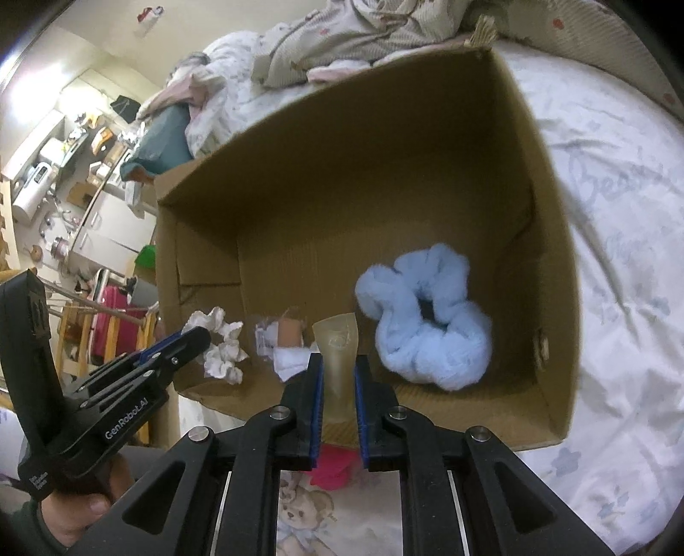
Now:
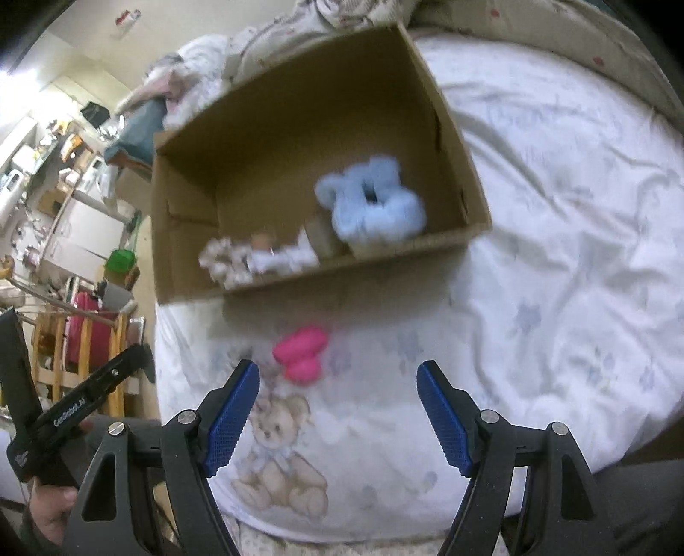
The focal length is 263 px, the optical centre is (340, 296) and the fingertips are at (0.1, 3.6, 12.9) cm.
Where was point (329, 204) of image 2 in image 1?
[374, 315]
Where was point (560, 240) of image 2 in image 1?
[625, 381]
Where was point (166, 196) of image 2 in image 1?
[174, 257]
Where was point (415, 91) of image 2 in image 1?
[501, 143]
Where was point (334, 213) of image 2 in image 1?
[379, 331]
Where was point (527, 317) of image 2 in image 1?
[565, 462]
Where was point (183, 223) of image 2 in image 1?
[198, 289]
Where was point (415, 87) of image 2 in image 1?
[502, 139]
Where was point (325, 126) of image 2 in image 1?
[371, 179]
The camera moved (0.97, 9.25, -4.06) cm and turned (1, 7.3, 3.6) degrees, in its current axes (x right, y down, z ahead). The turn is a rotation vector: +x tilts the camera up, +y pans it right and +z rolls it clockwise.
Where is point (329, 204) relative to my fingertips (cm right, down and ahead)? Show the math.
In image 1: (374, 315)
Lens distortion: small
With the camera's turn undone = (374, 315) rotated by (-1, -7.3, -3.6) degrees = (342, 318)
Parallax in y = 318 - 204 = 114 px
Pixels from centre = 318 - 296 = 22 px
Depth = (focal length × move down - pixels from centre × move ahead) / parallax = (263 × 9.25 - 22 × (-4.06)) / 114 = (2432.75 - (-89.32)) / 114 = 2522.07 / 114 = 22.1 cm
Right of the camera ≈ -0.9 cm
Down from the camera ≈ -8.1 cm
From the fingertips = (right, down, depth) - fingertips = (-0.9, -8.1, 22.1) - (0.1, 3.6, 12.9) = (-1.0, -11.7, 9.2) cm
Between the fingers? no
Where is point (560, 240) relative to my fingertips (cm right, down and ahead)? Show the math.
In image 1: (625, 381)
Lens distortion: too large to triangulate
Estimated depth ≈ 15.3 cm
Right of the camera ≈ 17.8 cm
Down from the camera ≈ -4.6 cm
From the fingertips = (right, down, depth) - fingertips = (17.8, -4.6, 15.3) - (0.1, 3.6, 12.9) = (17.7, -8.2, 2.4) cm
Between the fingers? no
